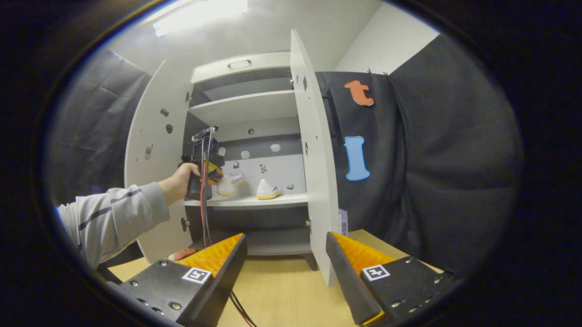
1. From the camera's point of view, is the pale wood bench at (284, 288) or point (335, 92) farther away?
Ranking point (335, 92) and the pale wood bench at (284, 288) by depth, the farther comes out as point (335, 92).
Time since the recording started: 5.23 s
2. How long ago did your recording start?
5.23 s ago
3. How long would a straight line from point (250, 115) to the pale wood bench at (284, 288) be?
Going straight from point (250, 115) to the pale wood bench at (284, 288) covers 841 millimetres.
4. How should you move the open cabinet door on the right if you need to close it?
Swing it gently on its hinges, after checking that no hands or cables are in the way.
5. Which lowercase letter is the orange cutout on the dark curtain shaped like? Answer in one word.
T
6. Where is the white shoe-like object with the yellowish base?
It is on a shelf inside the open white cabinet.
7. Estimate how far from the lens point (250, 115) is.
Relative to the camera, point (250, 115) sits at a depth of 728 millimetres.
